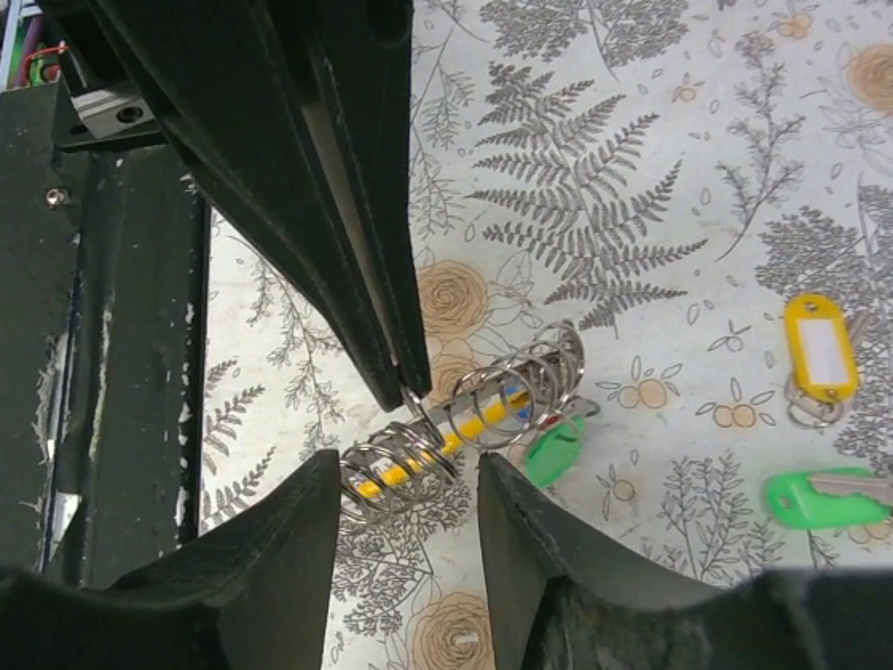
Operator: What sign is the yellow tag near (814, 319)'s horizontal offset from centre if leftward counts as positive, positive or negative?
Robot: negative
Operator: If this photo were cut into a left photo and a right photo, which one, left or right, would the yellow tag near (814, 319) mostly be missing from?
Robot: left
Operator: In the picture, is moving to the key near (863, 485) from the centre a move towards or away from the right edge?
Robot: towards
